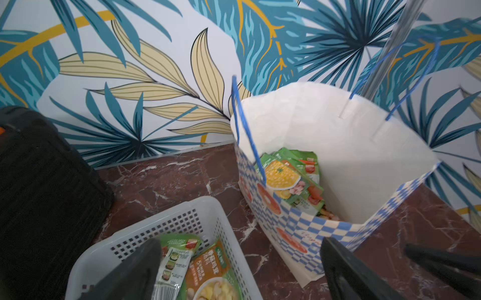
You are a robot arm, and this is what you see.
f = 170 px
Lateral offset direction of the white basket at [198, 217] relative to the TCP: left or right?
Left, I think.
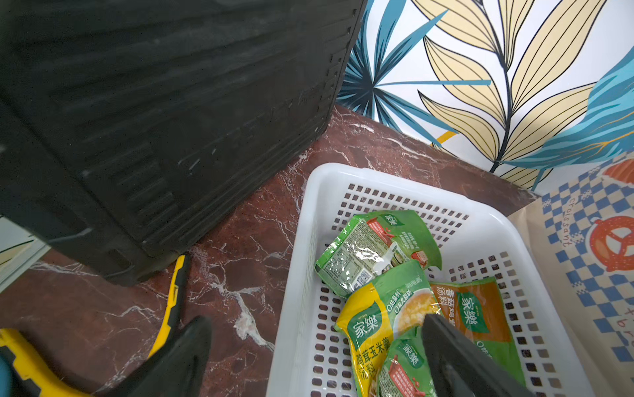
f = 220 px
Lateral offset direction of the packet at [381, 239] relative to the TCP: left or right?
Right, I think.
